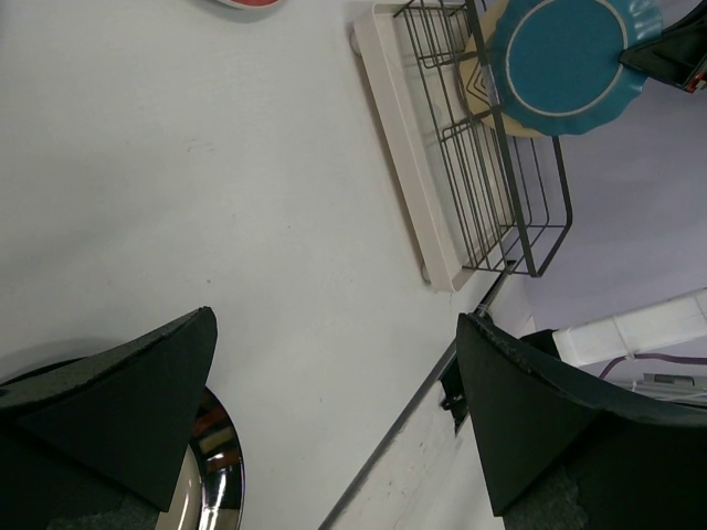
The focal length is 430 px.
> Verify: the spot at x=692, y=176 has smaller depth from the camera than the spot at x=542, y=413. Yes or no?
no
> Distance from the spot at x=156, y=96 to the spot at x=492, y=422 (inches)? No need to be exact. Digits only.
13
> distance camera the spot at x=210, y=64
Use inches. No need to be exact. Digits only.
15
